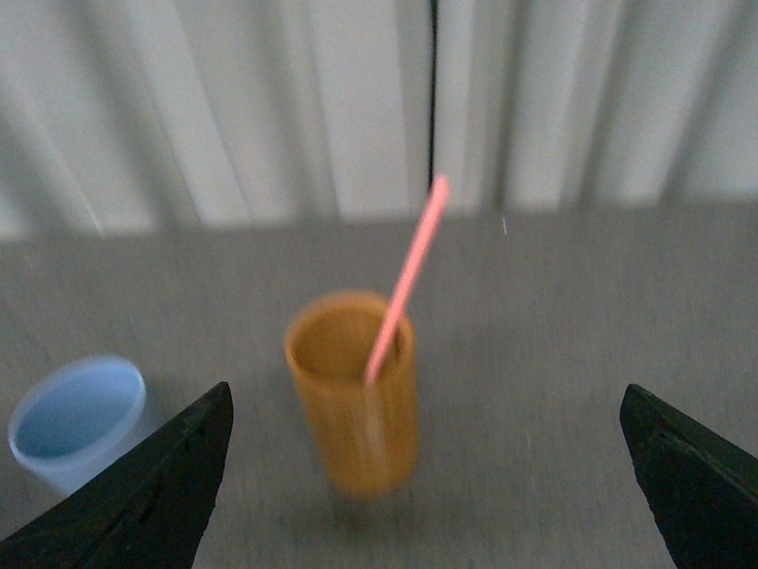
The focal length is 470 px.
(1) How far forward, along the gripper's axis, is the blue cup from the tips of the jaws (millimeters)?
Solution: 164 mm
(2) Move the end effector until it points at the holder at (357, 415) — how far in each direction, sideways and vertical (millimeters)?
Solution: left by 21 mm / down by 129 mm
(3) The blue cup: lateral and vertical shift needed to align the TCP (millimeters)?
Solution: left by 223 mm / down by 176 mm
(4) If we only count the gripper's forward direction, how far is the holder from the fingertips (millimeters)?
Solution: 124 mm
